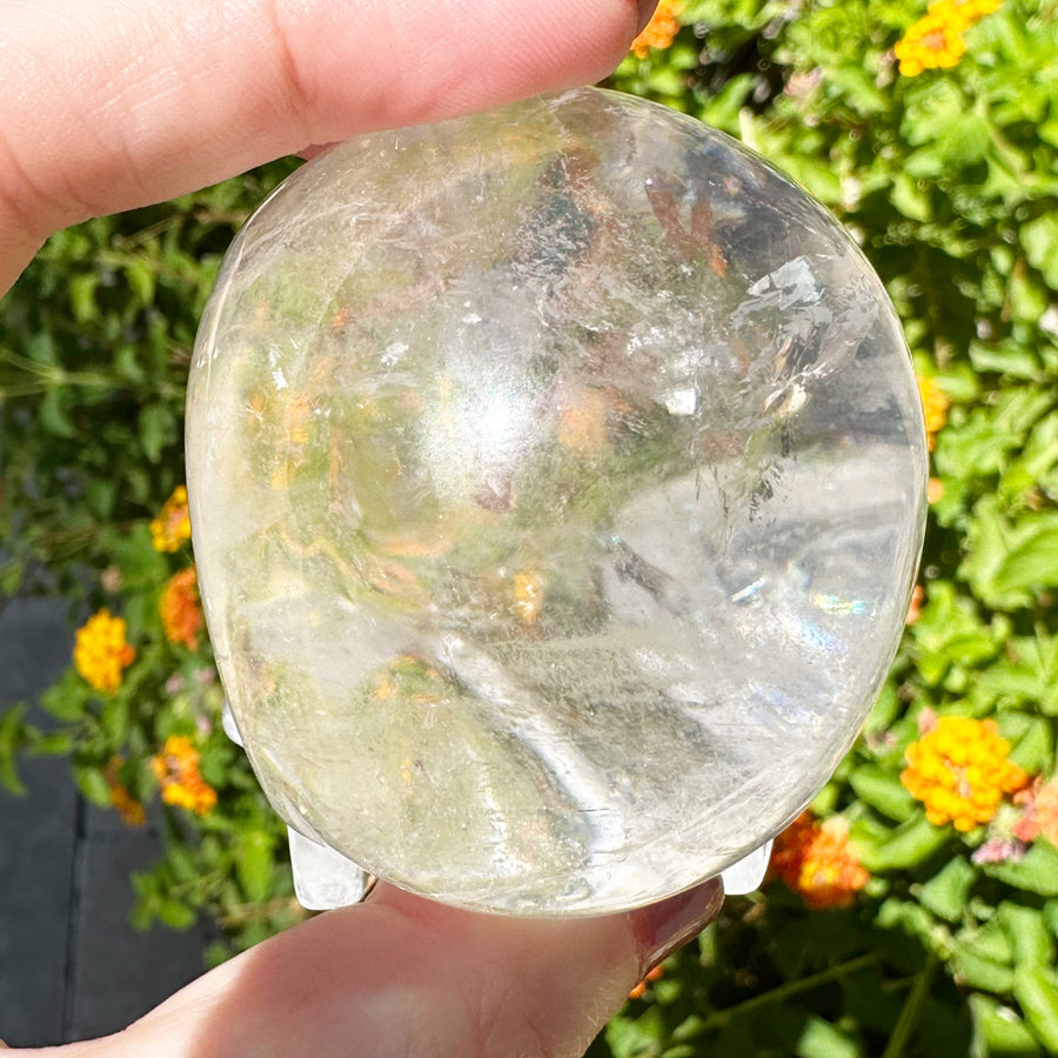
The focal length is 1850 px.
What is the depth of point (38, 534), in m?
0.598
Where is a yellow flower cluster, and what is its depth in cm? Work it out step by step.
Position in the image: (962, 771)
Edges: (904, 785), (1016, 764)
Size in pixels = √((1016 − 904)² + (785 − 764)²) = 114 px
Actual size ≈ 2.5 cm
Depth = focal length × actual size / size in pixels = 1850 × 2.5 / 114 = 40.6 cm
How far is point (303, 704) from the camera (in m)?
0.318
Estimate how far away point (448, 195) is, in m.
0.318
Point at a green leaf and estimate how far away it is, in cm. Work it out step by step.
Position in the image: (905, 846)
Edges: (863, 864), (944, 830)
Size in pixels = √((944 − 863)² + (864 − 830)²) = 88 px
Actual size ≈ 2.0 cm
Depth = focal length × actual size / size in pixels = 1850 × 2.0 / 88 = 42.0 cm
